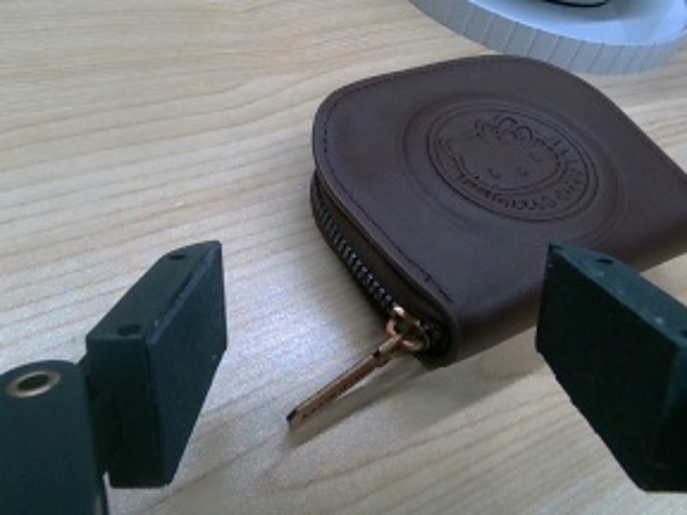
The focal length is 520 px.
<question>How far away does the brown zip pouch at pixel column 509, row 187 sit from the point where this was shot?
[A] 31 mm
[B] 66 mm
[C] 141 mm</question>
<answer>C</answer>
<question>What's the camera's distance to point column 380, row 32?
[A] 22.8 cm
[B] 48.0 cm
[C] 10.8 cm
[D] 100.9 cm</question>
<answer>A</answer>
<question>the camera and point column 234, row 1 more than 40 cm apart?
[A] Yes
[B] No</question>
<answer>B</answer>
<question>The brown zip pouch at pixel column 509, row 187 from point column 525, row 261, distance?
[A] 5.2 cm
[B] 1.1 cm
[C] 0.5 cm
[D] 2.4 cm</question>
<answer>D</answer>
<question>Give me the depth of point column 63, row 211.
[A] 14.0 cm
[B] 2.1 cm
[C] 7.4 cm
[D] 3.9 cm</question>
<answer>A</answer>
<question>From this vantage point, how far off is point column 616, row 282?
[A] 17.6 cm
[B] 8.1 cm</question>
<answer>B</answer>
